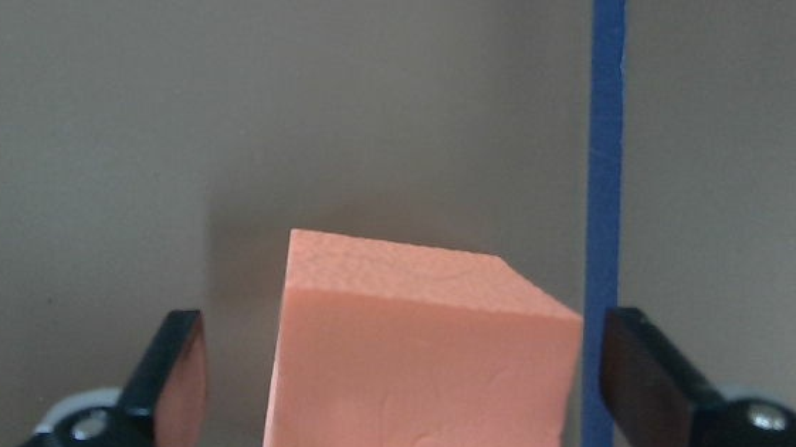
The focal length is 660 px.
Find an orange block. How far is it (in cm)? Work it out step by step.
Pixel: (424, 368)
Opposite edges: (274, 369), (566, 408)
Span in pixels = √((566 − 274)² + (408 − 369)²) = 295 px
True span ≈ 5.7 cm
Depth = focal length × true span / span in pixels = 660 × 5.7 / 295 = 12.8 cm
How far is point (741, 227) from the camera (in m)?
0.193
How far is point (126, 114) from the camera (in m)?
0.178
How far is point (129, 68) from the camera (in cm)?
17.7
